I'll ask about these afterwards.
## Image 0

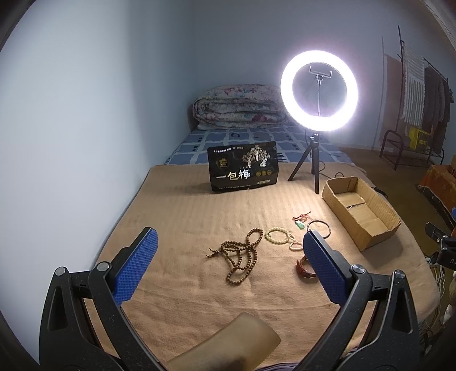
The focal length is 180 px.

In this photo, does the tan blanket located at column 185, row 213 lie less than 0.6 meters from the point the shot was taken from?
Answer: yes
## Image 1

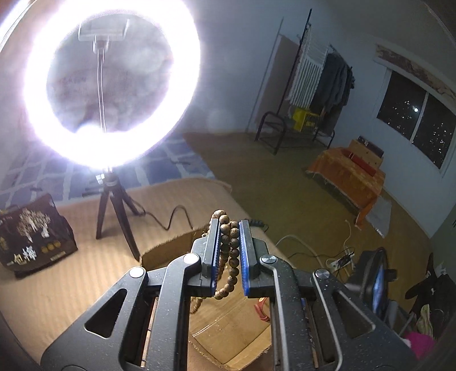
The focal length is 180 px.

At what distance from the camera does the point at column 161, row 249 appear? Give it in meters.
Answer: 0.299 meters
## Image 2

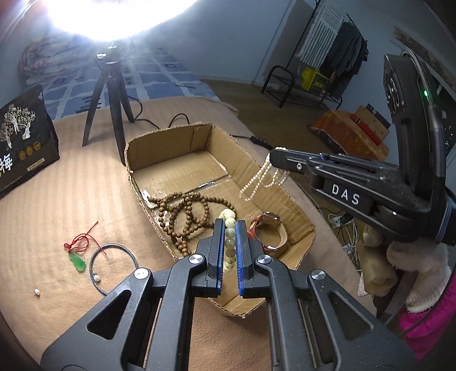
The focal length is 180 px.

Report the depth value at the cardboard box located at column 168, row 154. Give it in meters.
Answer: 0.291 meters
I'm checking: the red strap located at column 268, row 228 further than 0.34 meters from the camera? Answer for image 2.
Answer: no
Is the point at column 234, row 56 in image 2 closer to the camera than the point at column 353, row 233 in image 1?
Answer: no
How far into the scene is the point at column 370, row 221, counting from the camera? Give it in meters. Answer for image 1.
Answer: 1.234 meters
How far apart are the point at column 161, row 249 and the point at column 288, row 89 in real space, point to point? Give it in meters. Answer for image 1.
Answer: 1.801 meters
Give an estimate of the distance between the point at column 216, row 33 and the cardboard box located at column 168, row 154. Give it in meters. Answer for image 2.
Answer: 1.600 meters
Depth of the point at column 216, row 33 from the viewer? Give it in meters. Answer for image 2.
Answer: 1.202 meters
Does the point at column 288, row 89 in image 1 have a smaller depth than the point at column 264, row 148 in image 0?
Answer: no
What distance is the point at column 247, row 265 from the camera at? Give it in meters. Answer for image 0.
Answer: 0.347 meters
